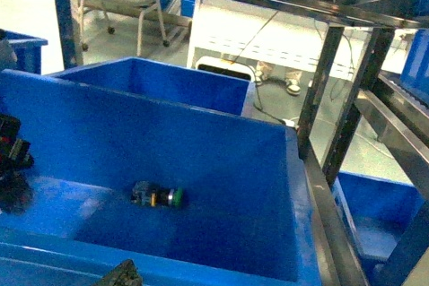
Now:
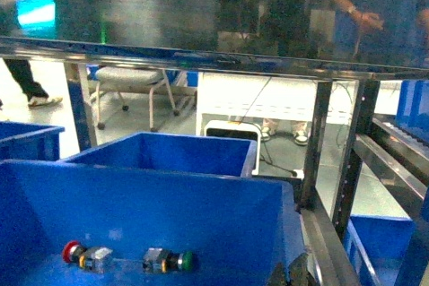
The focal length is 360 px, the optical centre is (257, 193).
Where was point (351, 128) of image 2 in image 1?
[354, 82]
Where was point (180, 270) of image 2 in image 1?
[170, 206]
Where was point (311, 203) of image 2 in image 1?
[303, 155]
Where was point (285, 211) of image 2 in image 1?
[289, 157]
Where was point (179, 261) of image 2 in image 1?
[170, 197]
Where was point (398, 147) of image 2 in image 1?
[401, 107]
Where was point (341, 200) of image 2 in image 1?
[332, 154]
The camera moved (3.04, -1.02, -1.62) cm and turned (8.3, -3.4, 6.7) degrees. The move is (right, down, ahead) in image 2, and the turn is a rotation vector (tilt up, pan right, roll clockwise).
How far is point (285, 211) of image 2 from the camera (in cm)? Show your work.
Same point in image 1: (289, 157)
Lens distortion: small
With the camera's turn undone = (289, 157) rotated by (-8.3, 3.4, -6.7) degrees = (309, 204)
Shift in x = 309 - 285 = 24 px
Pixels from centre = 309 - 257 = 52 px
Depth = (focal length * move right - pixels from centre * move ahead) / shift = (360 * 3.04 - 52 * (-1.62)) / 24 = (1094.4 - (-84.24)) / 24 = 1178.64 / 24 = 49.1 cm
